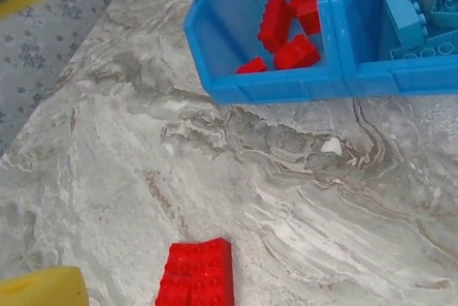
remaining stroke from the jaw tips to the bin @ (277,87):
30.2 centimeters
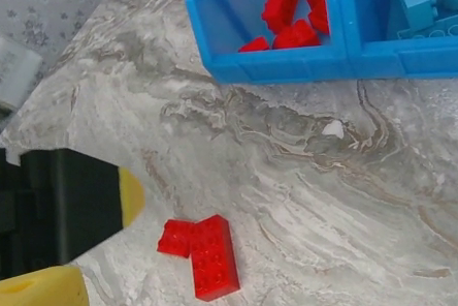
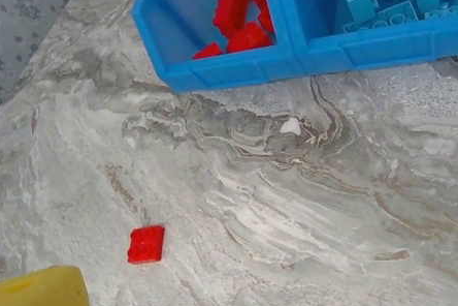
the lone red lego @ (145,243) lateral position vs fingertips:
12.4 centimeters left
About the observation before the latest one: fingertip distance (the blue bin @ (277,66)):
30.2 centimeters
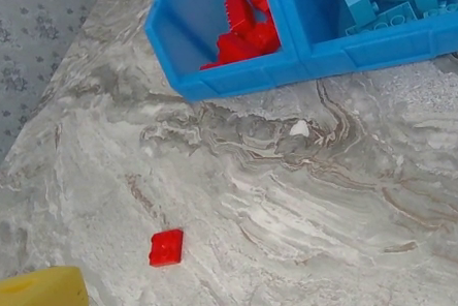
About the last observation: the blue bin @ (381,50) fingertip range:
28.1 centimeters
